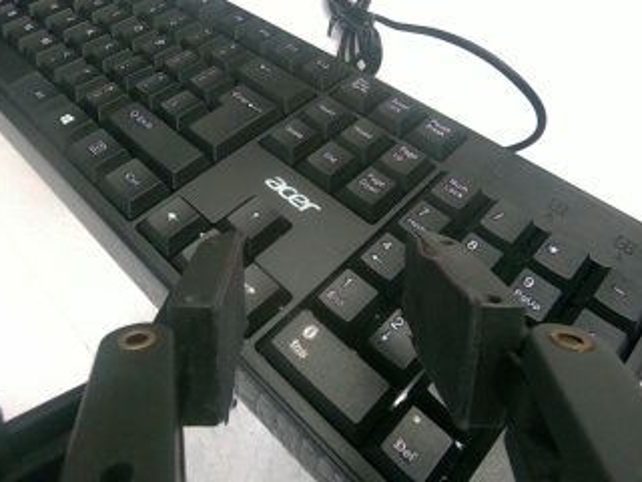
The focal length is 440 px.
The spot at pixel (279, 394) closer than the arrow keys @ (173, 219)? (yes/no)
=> yes
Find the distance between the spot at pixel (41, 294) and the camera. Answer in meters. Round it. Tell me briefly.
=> The spot at pixel (41, 294) sits about 0.14 metres away.
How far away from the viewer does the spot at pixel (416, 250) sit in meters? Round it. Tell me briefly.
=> It's roughly 0.09 metres from the lens.
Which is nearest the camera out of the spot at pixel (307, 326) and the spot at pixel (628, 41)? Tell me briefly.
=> The spot at pixel (307, 326), by the look of it.
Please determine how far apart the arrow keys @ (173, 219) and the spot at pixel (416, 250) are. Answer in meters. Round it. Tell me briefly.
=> Roughly 0.09 metres.
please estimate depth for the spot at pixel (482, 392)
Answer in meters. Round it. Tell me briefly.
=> 0.07 metres from the camera.
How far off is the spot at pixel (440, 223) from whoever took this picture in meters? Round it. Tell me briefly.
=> Approximately 0.15 metres.
